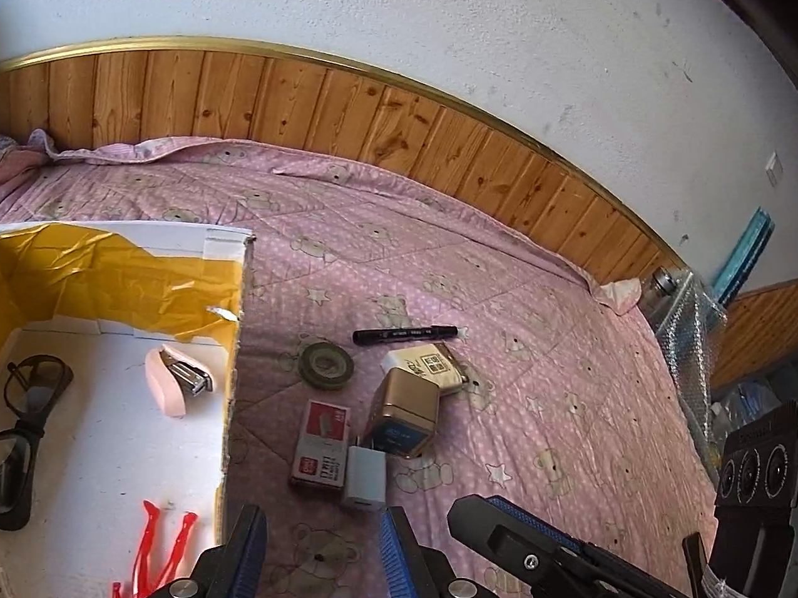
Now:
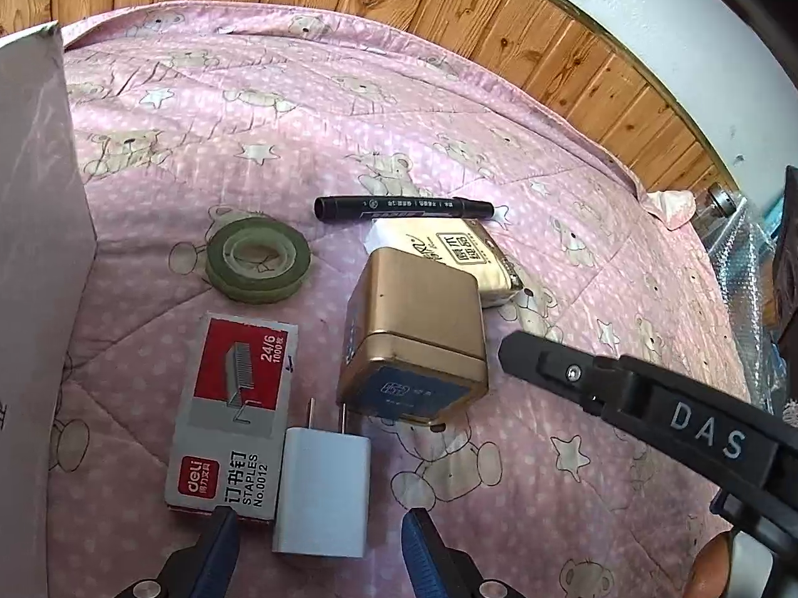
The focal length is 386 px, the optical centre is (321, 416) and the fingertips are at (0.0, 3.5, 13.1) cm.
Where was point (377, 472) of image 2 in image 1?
[389, 471]
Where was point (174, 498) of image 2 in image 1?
[297, 474]
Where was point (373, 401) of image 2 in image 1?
[386, 438]
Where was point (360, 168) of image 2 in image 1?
[377, 308]
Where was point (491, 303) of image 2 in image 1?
[450, 392]
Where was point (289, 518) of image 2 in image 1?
[351, 484]
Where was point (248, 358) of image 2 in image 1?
[329, 419]
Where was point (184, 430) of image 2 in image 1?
[301, 446]
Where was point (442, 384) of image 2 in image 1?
[415, 432]
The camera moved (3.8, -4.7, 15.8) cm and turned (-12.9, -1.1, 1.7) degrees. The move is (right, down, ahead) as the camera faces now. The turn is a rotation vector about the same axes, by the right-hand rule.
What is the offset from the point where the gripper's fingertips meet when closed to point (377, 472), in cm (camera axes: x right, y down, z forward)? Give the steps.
In image 1: (389, 471)
Lens distortion: small
Without the rotation = (389, 471) rotated by (12.9, 1.1, -1.7) degrees = (397, 382)
Disparity in y = 382 - 472 = -90 px
Pixels from centre = 382 - 416 = -34 px
Depth = (focal length · move down - pixels from centre · move ahead) / disparity = (386 · (-4.7) - (-34) · 15.8) / (-90) = (-1814.2 - (-537.2)) / (-90) = -1277 / (-90) = 14.2 cm
Right of the camera = (x - centre x) · depth / focal length = (377 - 321) · 14.2 / 386 = 2.1 cm
Down from the camera = (y - centre y) · depth / focal length = (472 - 416) · 14.2 / 386 = 2.1 cm
Offset = (right, down, depth) - fingertips = (2.1, 2.1, 14.2) - (0.0, 3.5, 13.1) = (2.1, -1.4, 1.1) cm
Would the fingertips close on that exact spot? maybe
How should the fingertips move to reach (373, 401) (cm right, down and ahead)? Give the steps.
In image 1: (386, 438)
Lens distortion: small
Without the rotation = (386, 438) rotated by (12.9, 1.1, -1.7) degrees = (394, 348)
Disparity in y = 348 - 401 = -53 px
Pixels from centre = 348 - 416 = -68 px
Depth = (focal length · move down - pixels from centre · move ahead) / disparity = (386 · (-4.7) - (-68) · 15.8) / (-53) = (-1814.2 - (-1074.4)) / (-53) = -739.8 / (-53) = 14.0 cm
Right of the camera = (x - centre x) · depth / focal length = (373 - 321) · 14.0 / 386 = 1.9 cm
Down from the camera = (y - centre y) · depth / focal length = (401 - 416) · 14.0 / 386 = -0.5 cm
Offset = (right, down, depth) - fingertips = (1.9, -0.5, 14.0) - (0.0, 3.5, 13.1) = (1.9, -4.0, 0.9) cm
Would the fingertips close on that exact spot? no
